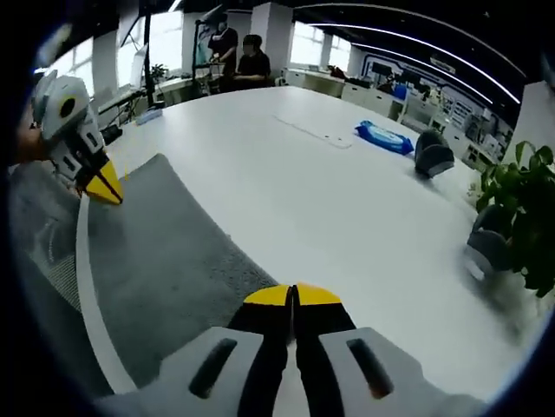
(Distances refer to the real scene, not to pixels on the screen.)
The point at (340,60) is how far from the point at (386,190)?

6.778 meters

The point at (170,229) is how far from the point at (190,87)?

2.438 meters

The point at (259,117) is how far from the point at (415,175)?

0.454 meters

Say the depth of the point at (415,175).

0.359 meters

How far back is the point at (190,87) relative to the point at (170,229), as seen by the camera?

1.572 meters

